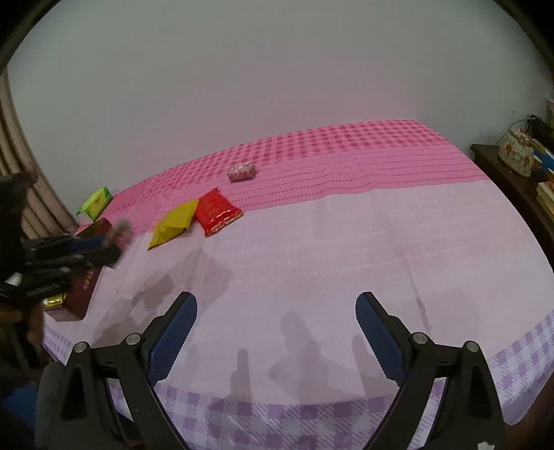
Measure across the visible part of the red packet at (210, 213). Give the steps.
Real size ≈ 5.4 cm
Opposite edges: (198, 221), (229, 201)
Size in pixels = √((229 - 198)² + (221 - 201)²) = 37 px
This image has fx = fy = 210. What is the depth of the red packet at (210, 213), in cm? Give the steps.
Depth = focal length · real size / size in pixels = 210 · 5.4 / 37 = 30.6 cm
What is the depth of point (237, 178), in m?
0.368
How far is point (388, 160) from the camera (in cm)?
30.8
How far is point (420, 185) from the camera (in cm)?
24.9
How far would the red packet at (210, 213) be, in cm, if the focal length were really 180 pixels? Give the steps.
Depth = focal length · real size / size in pixels = 180 · 5.4 / 37 = 26.3 cm
